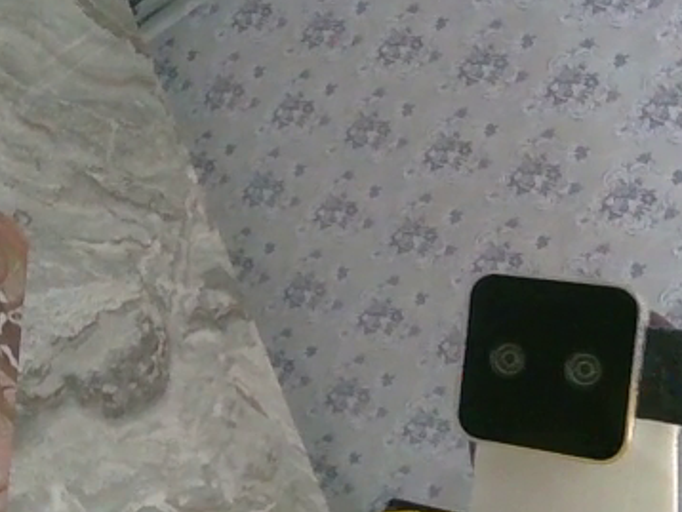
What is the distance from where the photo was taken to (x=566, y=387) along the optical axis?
17.3 cm

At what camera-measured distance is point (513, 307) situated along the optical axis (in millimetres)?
181

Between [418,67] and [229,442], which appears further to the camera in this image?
[418,67]

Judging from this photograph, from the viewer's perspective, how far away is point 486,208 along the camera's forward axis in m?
0.696

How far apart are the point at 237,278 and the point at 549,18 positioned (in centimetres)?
40.8

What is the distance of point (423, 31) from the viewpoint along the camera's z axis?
726mm

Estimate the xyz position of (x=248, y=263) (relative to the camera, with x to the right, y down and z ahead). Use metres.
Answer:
(-0.096, 0.009, 0.804)

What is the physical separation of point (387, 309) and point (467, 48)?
26.2 cm

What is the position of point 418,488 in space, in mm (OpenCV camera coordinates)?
(76, 226, 718)

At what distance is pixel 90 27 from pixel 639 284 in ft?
1.808

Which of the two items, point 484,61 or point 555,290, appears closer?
point 555,290

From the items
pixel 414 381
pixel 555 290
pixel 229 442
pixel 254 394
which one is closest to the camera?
pixel 555 290

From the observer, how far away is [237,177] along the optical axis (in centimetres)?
81.4

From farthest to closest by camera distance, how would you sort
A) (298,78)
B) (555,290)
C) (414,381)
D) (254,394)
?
(298,78)
(414,381)
(254,394)
(555,290)

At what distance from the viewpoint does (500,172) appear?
27.20 inches

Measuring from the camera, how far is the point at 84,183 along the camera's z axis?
2.003 feet

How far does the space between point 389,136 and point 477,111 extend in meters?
0.091

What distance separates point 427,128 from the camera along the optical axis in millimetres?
722

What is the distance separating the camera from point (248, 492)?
1.985 feet

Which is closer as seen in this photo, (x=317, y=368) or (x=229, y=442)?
(x=229, y=442)

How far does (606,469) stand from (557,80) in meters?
0.556

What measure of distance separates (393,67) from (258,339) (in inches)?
11.66

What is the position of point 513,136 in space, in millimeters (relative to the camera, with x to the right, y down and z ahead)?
(161, -111, 686)
